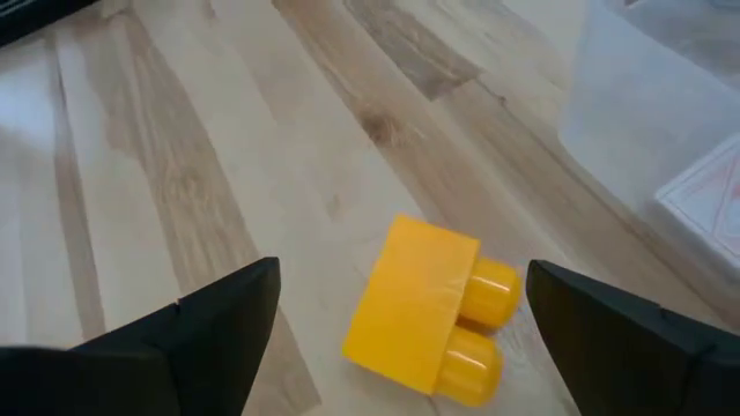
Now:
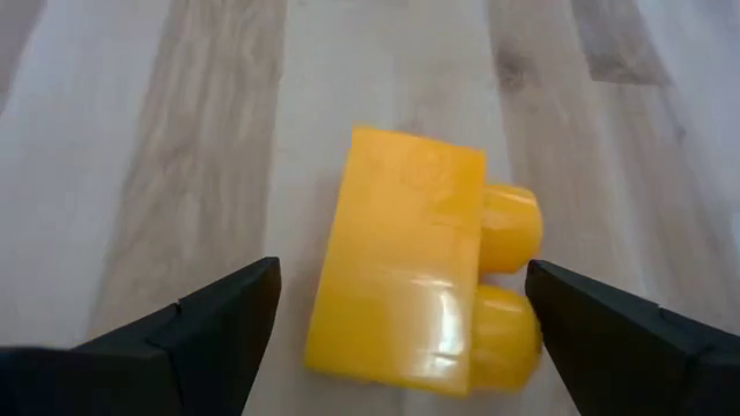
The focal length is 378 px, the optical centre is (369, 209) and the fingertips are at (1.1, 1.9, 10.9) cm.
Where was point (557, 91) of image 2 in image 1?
[412, 122]
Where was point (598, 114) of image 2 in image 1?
[445, 121]
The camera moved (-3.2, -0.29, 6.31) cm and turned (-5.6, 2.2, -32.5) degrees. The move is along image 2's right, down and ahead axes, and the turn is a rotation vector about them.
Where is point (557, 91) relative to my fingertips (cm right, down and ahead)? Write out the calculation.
In image 1: (412, 122)
Lens distortion: small
With the camera's turn undone = (412, 122) rotated by (5.6, -2.2, 32.5) degrees = (450, 119)
Disparity in x = 450 - 557 = -107 px
Pixels from centre = 450 - 369 = 81 px
Depth = (focal length · move right - pixels from centre · move ahead) / disparity = (378 · (-3.2) - 81 · 6.31) / (-107) = (-1209.6 - 511.11) / (-107) = -1720.71 / (-107) = 16.1 cm
Right of the camera = (x - centre x) · depth / focal length = (557 - 369) · 16.1 / 378 = 8.0 cm
Down from the camera = (y - centre y) · depth / focal length = (91 - 209) · 16.1 / 378 = -5.0 cm
Offset = (right, down, depth) - fingertips = (8.0, -5.0, 16.1) - (1.1, 1.9, 10.9) = (6.9, -6.9, 5.2) cm
Between the fingers? no
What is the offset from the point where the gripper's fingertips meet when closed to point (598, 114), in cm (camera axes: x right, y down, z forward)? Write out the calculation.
In image 1: (445, 121)
Lens distortion: small
With the camera's turn undone = (445, 121) rotated by (5.6, -2.2, 32.5) degrees = (478, 136)
Disparity in x = 478 - 598 = -120 px
Pixels from centre = 478 - 369 = 109 px
Depth = (focal length · move right - pixels from centre · move ahead) / disparity = (378 · (-3.2) - 109 · 6.31) / (-120) = (-1209.6 - 687.79) / (-120) = -1897.39 / (-120) = 15.8 cm
Right of the camera = (x - centre x) · depth / focal length = (598 - 369) · 15.8 / 378 = 9.6 cm
Down from the camera = (y - centre y) · depth / focal length = (114 - 209) · 15.8 / 378 = -4.0 cm
Offset = (right, down, depth) - fingertips = (9.6, -4.0, 15.8) - (1.1, 1.9, 10.9) = (8.5, -5.9, 4.9) cm
Between the fingers? no
